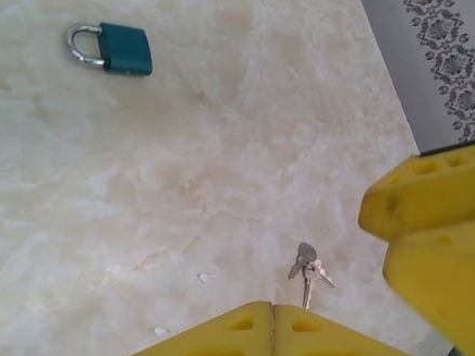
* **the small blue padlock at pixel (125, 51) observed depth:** 31.6 centimeters
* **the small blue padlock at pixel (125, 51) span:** 5.9 centimeters
